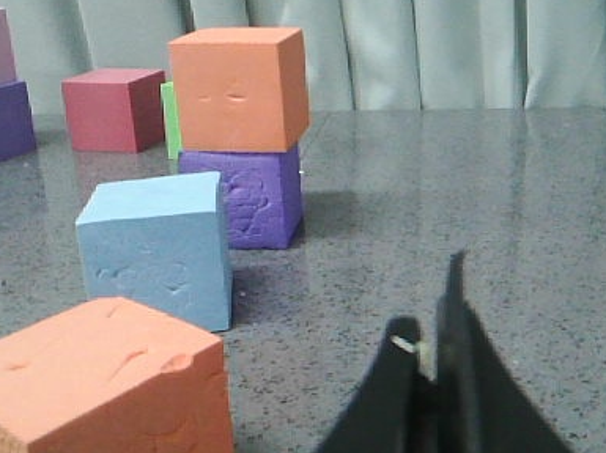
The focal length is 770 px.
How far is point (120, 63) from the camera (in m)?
0.772
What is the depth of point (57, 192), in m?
0.561
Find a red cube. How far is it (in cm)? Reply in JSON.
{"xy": [112, 104], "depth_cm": 63.8}
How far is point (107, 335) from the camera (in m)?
0.246
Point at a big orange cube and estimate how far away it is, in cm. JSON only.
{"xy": [238, 76], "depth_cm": 42.3}
